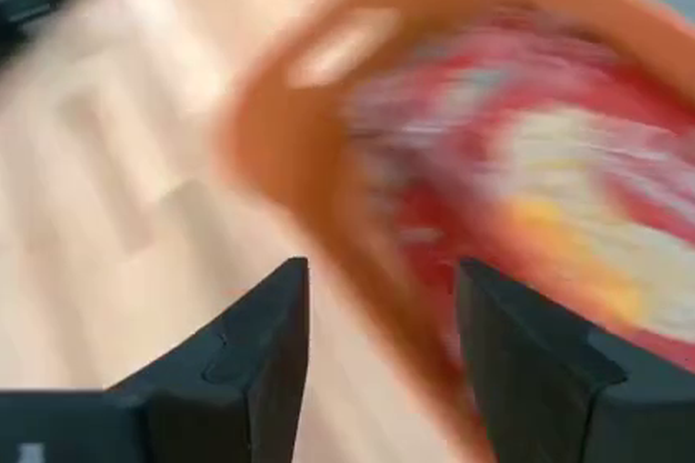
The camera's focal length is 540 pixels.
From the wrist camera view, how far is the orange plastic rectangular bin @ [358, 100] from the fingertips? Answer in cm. 19.7 centimeters.
